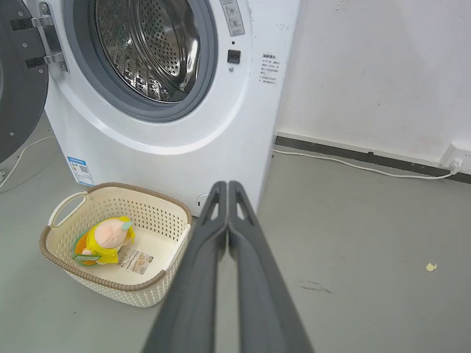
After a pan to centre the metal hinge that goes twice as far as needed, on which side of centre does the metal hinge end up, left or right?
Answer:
right
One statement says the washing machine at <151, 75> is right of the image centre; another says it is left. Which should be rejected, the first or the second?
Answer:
the first
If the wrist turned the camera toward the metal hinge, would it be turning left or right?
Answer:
left
